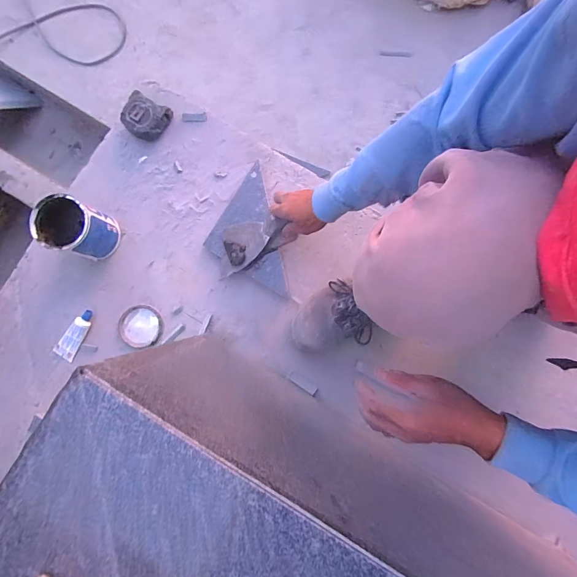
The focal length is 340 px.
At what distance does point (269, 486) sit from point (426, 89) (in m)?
1.57

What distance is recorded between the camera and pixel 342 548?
0.26 m

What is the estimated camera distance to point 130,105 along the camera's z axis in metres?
0.72

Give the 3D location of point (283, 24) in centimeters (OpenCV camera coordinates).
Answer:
(-1.9, -110.4, 143.5)

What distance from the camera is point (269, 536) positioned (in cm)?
25.8

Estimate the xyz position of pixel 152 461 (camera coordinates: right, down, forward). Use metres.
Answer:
(-0.104, 0.132, 0.263)

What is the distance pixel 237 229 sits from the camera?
0.69m

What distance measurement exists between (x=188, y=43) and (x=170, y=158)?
1011 mm

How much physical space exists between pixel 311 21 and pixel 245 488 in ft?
5.61

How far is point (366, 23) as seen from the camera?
1402 millimetres

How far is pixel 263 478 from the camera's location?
0.892 feet

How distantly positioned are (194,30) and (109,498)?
173.6 cm

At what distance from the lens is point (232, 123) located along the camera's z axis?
1.33 meters

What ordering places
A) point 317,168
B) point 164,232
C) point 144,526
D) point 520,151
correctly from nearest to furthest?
point 144,526 < point 520,151 < point 164,232 < point 317,168

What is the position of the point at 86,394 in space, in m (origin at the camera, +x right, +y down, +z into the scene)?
(-0.157, 0.083, 0.267)

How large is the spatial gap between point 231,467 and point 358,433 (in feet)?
1.32

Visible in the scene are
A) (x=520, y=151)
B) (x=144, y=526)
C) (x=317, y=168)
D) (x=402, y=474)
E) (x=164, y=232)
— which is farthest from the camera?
(x=317, y=168)

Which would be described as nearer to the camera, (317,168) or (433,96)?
(433,96)

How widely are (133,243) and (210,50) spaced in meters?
1.09

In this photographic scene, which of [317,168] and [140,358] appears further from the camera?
[317,168]

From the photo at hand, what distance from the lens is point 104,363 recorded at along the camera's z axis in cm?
30.0

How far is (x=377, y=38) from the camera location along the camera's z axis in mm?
1386

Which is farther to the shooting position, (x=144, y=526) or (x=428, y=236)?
(x=144, y=526)
